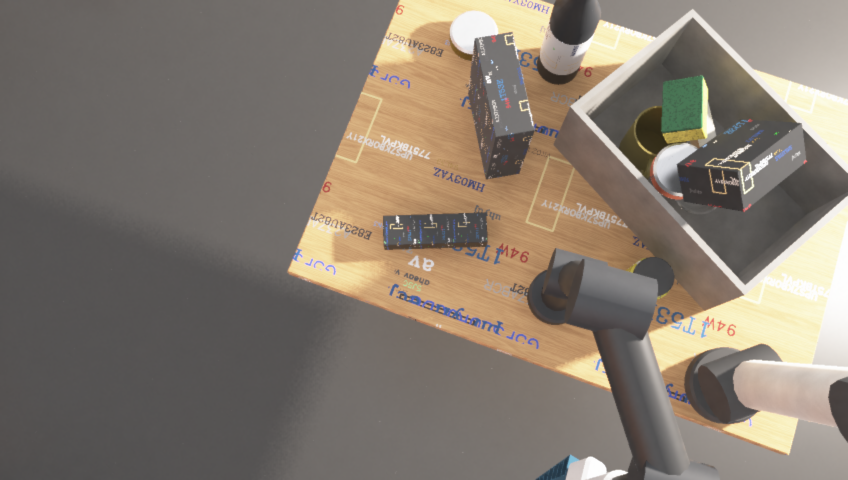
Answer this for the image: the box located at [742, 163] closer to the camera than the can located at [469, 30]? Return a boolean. True
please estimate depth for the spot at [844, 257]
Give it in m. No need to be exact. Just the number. 2.1
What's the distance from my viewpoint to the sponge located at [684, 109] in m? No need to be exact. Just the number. 1.2
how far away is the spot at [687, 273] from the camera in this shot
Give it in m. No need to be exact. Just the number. 1.2
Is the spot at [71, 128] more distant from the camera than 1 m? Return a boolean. True
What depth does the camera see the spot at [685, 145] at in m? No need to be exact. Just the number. 1.2
